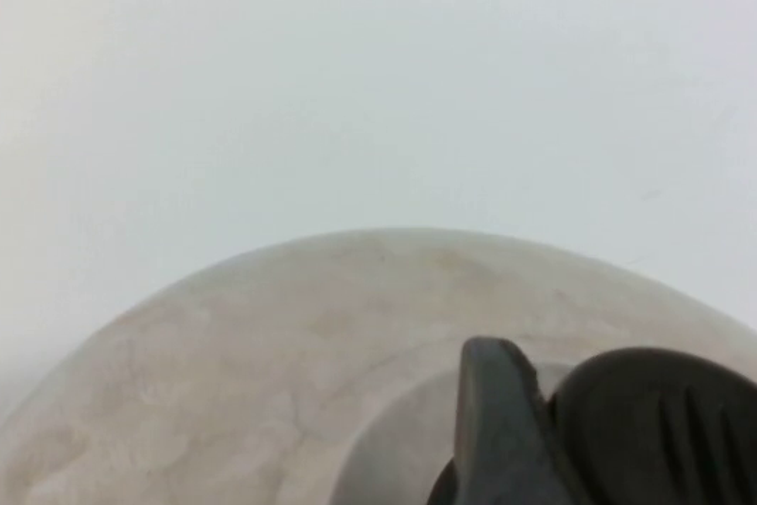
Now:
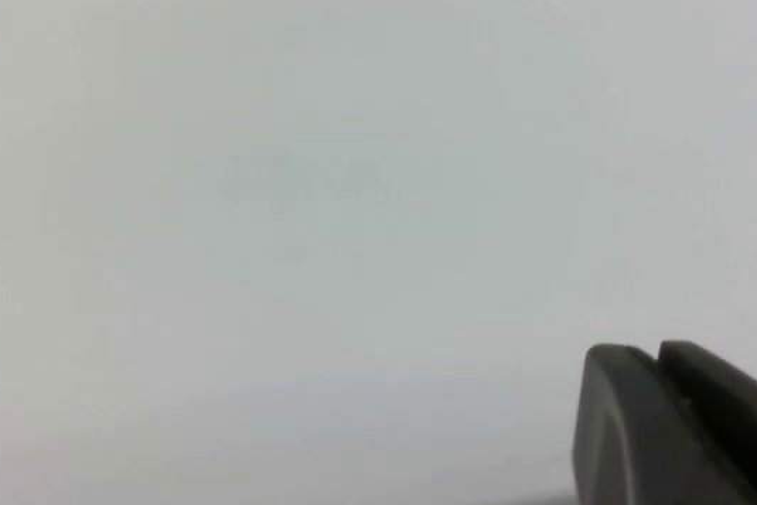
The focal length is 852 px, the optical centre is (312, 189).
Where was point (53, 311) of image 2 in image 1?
out of view
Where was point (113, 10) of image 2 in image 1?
out of view
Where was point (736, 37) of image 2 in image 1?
out of view
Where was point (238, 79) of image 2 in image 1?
out of view
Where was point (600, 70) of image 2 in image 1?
out of view
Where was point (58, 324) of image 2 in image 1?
out of view
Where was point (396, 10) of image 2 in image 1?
out of view
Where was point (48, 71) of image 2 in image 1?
out of view
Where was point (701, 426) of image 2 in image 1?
on the gripper
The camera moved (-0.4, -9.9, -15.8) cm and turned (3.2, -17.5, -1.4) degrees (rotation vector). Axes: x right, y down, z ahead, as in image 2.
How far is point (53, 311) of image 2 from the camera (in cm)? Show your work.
Same point in image 1: out of view, so can't triangulate
Depth by eye ≈ 43.3 cm
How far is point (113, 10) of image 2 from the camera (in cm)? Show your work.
Same point in image 1: out of view, so can't triangulate
Depth by eye ≈ 40.4 cm
